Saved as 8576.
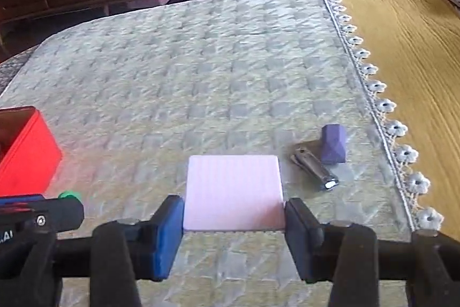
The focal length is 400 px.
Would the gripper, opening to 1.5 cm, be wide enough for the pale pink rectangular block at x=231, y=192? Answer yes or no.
no
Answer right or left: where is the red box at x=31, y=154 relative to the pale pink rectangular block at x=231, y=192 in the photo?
left
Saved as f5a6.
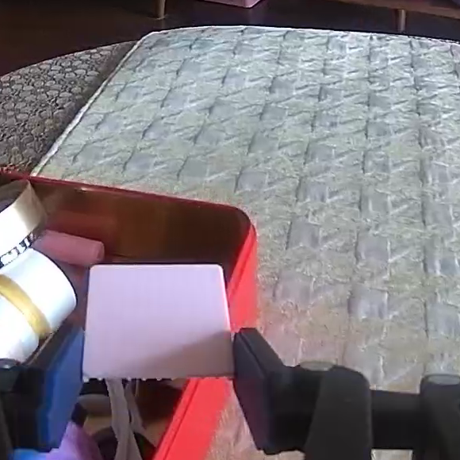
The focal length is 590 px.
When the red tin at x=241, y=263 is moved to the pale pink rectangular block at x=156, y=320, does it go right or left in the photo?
left
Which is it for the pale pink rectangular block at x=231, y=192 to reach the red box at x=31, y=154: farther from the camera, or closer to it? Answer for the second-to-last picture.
farther
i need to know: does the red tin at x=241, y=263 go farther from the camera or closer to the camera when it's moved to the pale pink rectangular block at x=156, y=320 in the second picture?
closer
